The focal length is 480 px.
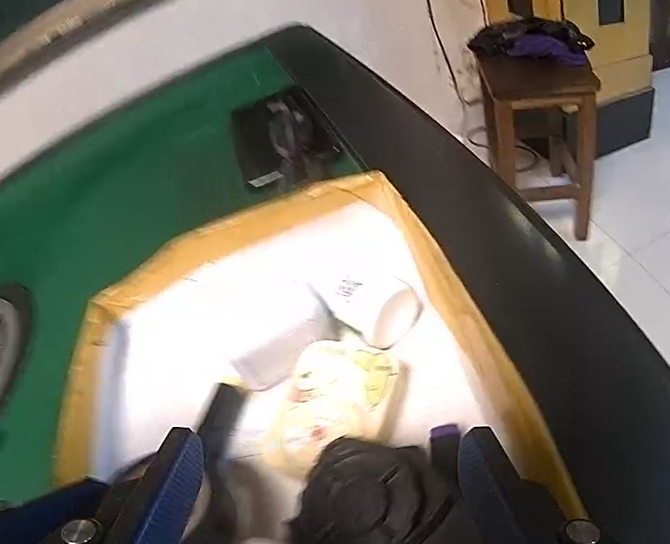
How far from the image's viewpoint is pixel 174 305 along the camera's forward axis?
0.266 meters

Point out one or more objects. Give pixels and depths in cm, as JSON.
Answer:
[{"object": "box", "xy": [95, 351], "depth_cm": 24.8}, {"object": "yellow packet", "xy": [336, 405], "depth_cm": 19.6}]

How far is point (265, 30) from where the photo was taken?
1235 millimetres

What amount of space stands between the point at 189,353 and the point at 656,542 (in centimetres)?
24.6

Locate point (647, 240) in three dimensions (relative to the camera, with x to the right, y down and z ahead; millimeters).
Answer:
(901, -112, 1175)

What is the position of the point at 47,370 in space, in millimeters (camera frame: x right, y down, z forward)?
(-207, 67, 295)

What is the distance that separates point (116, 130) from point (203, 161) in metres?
0.235

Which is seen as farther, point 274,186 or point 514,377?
point 274,186

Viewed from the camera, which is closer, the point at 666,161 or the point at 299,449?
the point at 299,449

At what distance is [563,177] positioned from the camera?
4.630ft

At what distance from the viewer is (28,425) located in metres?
0.264

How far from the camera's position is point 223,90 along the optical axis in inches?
21.66

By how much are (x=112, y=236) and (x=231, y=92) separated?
0.804 feet

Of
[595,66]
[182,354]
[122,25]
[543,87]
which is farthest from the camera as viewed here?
[595,66]

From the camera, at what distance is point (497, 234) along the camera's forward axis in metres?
0.271

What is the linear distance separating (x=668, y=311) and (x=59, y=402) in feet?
4.167

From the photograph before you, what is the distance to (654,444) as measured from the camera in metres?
0.164

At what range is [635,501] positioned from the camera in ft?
0.497
